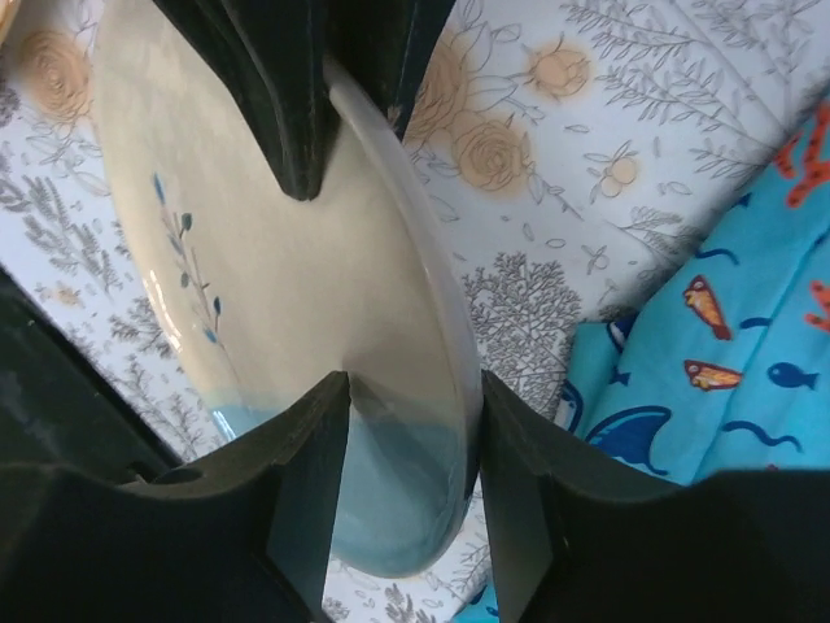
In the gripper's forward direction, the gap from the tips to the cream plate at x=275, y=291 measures 33 mm.
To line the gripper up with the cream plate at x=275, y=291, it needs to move 45 mm to the left.
